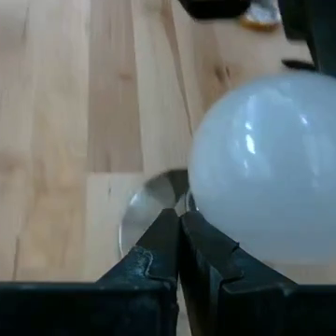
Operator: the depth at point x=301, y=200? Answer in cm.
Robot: about 9.6 centimeters
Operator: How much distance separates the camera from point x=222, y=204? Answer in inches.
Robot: about 4.1 inches
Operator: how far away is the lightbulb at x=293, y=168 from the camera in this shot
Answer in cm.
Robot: about 9.7 centimeters
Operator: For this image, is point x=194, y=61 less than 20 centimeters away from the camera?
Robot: no
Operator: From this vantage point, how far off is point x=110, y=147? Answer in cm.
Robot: about 23.9 centimeters
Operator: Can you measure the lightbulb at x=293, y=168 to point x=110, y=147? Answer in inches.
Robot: about 6.6 inches
